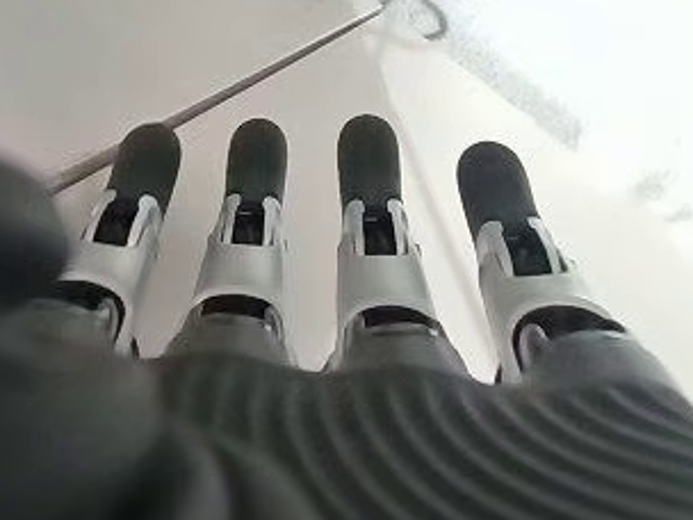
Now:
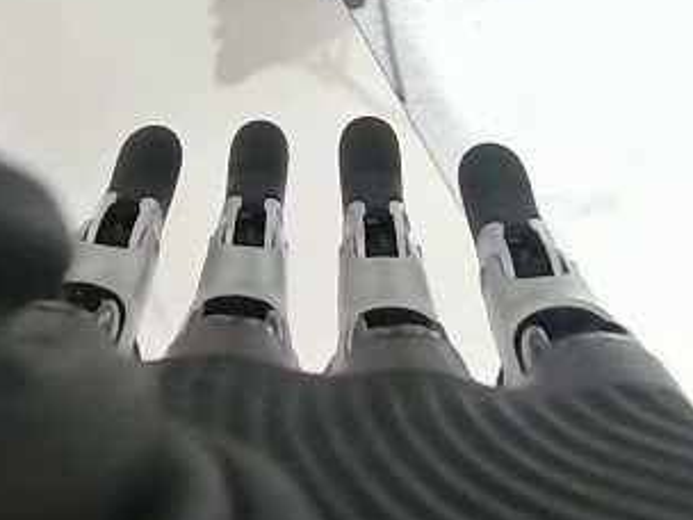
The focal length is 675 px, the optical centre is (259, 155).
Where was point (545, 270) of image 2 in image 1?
on the gripper
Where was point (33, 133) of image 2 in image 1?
hidden
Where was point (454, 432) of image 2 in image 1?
on the gripper
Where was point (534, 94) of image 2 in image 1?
[691, 83]
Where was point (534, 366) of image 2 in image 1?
on the gripper
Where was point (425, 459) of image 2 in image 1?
on the gripper
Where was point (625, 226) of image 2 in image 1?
out of view
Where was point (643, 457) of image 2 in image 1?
on the gripper
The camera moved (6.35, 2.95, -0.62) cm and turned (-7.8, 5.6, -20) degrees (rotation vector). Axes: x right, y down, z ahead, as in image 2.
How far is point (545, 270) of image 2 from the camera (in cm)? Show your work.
In image 1: it moves with the camera, so can't triangulate
Depth ≈ 9.7 cm
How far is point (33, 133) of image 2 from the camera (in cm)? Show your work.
In image 1: hidden, so can't triangulate
Depth ≈ 18.1 cm
